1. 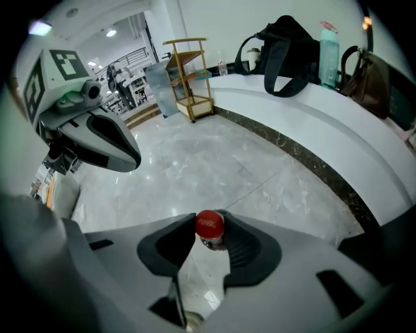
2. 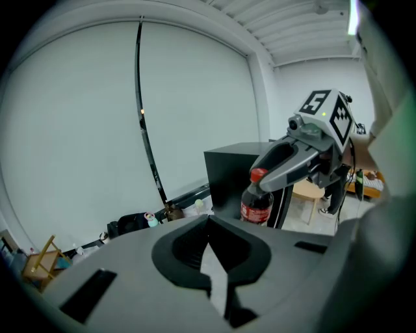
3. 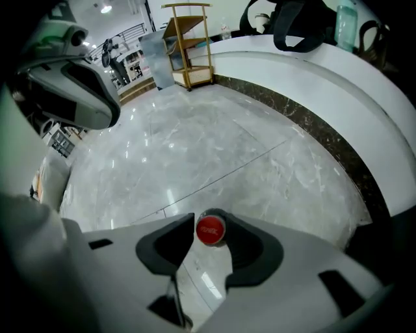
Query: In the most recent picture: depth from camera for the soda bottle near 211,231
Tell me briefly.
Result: That's 3.7 inches.
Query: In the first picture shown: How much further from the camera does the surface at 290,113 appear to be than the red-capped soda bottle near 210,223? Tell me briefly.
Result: It's 11.0 inches deeper.
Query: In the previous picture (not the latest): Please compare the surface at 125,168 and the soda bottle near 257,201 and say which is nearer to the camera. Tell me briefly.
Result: Pretty sure it's the soda bottle near 257,201.
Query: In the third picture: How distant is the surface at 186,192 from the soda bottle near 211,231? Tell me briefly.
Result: It's about 8.4 inches.
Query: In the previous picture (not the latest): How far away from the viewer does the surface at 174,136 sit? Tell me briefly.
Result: Roughly 32.0 inches from the viewpoint.
